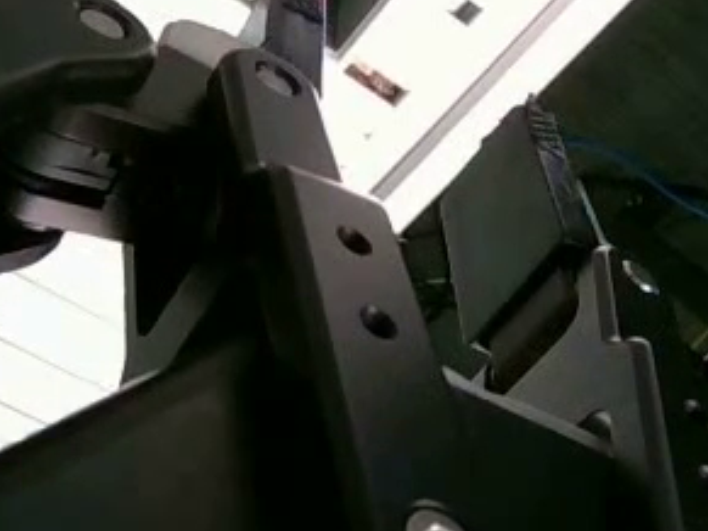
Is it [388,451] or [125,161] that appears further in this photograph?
[125,161]

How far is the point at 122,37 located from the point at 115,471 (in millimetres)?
59

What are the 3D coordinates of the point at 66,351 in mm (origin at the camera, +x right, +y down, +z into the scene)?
(-129, 39, 430)

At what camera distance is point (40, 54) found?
0.322ft

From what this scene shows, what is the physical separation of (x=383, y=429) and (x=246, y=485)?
0.011 metres

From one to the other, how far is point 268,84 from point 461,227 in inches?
2.14

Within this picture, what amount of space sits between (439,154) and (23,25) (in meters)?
0.271

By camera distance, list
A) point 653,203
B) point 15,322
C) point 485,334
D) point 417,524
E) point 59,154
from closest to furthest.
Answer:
point 417,524, point 59,154, point 485,334, point 15,322, point 653,203

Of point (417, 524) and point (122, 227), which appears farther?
point (122, 227)

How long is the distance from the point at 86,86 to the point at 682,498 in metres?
0.072

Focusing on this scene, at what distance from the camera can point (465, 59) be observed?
0.338m

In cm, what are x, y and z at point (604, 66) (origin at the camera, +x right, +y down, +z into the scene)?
(32.4, -25.7, 125.7)

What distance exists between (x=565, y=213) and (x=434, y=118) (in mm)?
220

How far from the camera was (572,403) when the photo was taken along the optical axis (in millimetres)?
113

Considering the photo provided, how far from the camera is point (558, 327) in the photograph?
13.1 centimetres

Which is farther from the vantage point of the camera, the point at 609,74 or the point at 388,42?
the point at 609,74

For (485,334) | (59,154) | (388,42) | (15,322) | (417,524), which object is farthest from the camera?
(15,322)

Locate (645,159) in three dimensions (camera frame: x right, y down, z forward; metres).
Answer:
(0.402, -0.146, 1.342)

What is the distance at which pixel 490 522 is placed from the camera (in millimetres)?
75

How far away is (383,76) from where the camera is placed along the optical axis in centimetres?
34.4

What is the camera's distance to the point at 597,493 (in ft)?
0.309

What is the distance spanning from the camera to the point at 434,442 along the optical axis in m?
0.078

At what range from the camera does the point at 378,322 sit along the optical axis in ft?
0.293
